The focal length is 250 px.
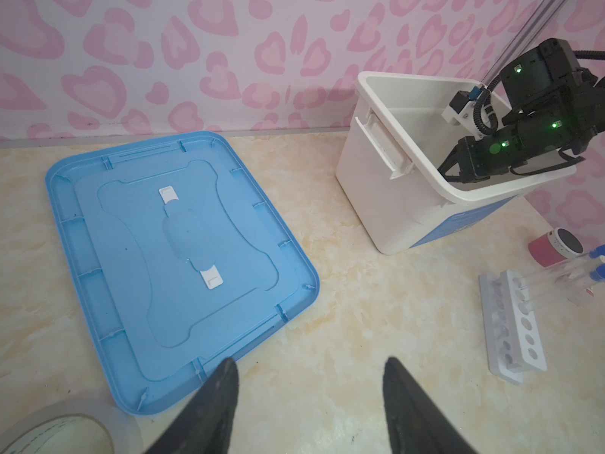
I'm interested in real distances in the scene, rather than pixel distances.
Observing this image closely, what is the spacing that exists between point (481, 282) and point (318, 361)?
1.089ft

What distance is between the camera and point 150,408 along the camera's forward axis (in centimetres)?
24.5

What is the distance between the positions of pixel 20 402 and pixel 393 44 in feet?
2.344

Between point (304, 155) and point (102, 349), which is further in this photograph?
point (304, 155)

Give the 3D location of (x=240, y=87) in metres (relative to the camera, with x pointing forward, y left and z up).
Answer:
(0.459, 0.111, 0.235)

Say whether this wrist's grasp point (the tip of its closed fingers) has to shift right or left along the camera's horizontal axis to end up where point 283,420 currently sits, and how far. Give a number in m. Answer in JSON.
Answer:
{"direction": "left", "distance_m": 0.021}

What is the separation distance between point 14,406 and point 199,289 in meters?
0.171

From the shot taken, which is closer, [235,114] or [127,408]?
[127,408]

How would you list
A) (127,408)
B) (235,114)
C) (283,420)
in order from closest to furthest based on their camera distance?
1. (127,408)
2. (283,420)
3. (235,114)

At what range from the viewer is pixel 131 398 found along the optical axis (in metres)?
0.248

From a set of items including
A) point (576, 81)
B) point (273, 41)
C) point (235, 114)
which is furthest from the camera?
point (235, 114)

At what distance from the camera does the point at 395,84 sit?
1.325 ft

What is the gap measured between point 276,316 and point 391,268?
0.206 m

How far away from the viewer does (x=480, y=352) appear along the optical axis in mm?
373

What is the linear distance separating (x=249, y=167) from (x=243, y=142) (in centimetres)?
6.1

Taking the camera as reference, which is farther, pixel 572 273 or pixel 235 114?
pixel 235 114

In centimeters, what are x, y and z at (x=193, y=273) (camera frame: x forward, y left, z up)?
(32.3, 13.7, -5.5)

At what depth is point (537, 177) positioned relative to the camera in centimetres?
33.9

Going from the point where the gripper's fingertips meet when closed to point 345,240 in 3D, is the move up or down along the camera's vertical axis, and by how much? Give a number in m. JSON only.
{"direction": "up", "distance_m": 0.029}

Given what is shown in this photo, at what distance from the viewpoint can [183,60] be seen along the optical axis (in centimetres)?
39.4

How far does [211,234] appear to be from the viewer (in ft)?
1.175

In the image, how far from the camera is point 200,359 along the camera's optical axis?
10.89 inches

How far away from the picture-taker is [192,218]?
363 mm

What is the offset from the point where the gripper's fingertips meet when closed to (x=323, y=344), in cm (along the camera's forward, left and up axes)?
(22.9, -2.6, -8.9)

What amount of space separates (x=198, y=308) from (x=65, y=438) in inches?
5.53

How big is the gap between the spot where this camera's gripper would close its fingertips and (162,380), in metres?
0.238

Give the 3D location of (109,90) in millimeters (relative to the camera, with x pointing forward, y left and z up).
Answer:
(385, 287, 191)
